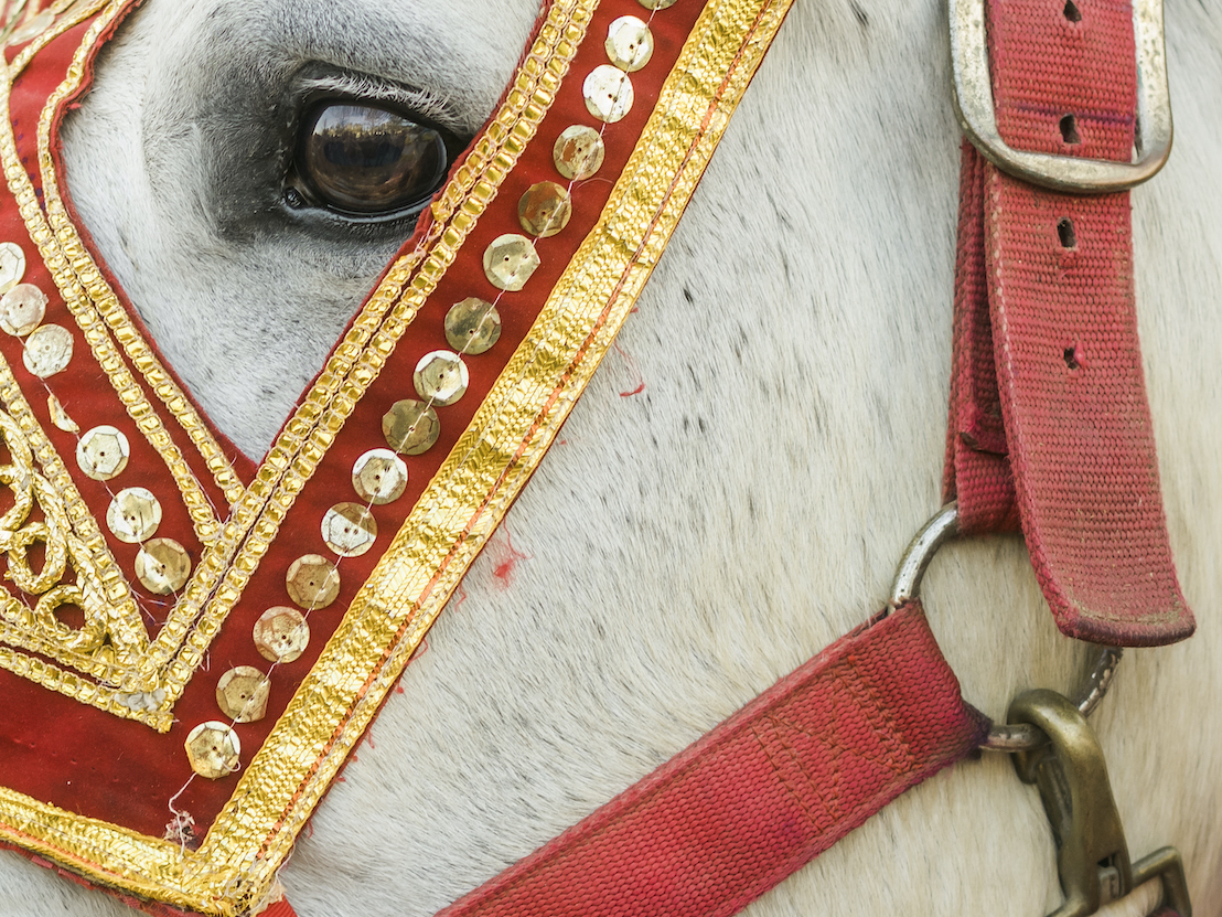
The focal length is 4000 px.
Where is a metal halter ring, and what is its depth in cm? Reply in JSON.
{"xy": [911, 592], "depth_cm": 73.8}
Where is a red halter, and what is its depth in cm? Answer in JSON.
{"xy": [595, 883], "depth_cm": 73.6}
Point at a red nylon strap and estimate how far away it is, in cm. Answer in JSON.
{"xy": [1063, 106], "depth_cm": 73.9}
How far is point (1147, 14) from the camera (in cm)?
74.3
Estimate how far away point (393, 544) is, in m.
0.733
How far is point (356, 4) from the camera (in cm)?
72.6
